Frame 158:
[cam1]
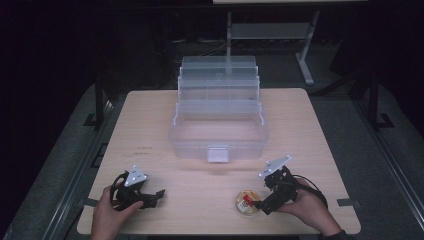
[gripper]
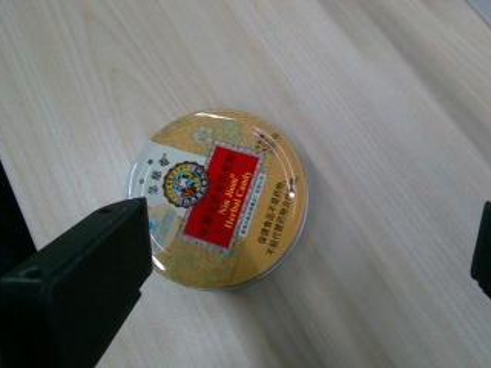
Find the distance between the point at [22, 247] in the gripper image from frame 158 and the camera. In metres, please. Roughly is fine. 0.23
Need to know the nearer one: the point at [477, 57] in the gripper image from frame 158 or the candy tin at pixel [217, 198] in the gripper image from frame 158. candy tin at pixel [217, 198] in the gripper image from frame 158
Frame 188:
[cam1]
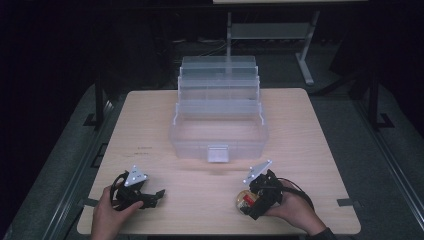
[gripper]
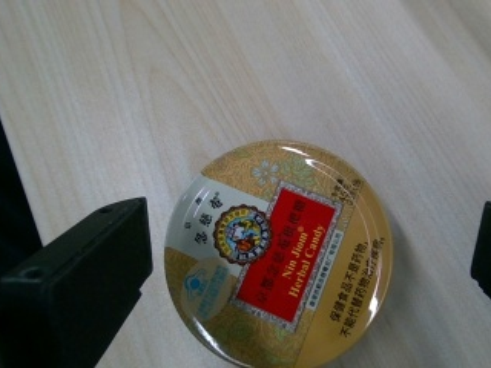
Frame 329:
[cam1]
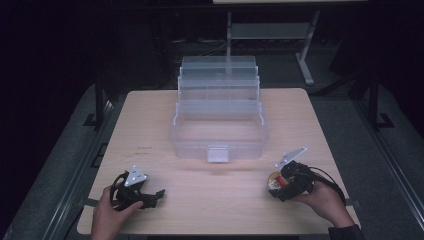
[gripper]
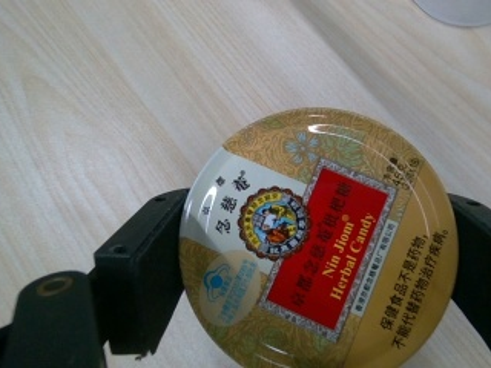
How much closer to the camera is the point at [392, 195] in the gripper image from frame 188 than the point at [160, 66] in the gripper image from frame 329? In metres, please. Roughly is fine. 0.04
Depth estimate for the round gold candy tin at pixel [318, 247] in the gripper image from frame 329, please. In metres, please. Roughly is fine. 0.07
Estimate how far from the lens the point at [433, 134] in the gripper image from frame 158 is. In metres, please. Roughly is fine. 0.14
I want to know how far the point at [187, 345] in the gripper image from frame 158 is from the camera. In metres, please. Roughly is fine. 0.14
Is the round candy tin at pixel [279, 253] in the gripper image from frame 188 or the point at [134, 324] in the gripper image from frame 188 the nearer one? round candy tin at pixel [279, 253] in the gripper image from frame 188
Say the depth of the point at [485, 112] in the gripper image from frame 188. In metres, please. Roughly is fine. 0.12
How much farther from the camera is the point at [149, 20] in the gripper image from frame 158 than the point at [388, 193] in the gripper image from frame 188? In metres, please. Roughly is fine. 0.06
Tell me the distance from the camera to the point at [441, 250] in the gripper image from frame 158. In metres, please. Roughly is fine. 0.13
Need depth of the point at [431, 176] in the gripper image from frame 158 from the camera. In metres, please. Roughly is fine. 0.14
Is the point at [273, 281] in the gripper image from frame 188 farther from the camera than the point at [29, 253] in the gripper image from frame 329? no
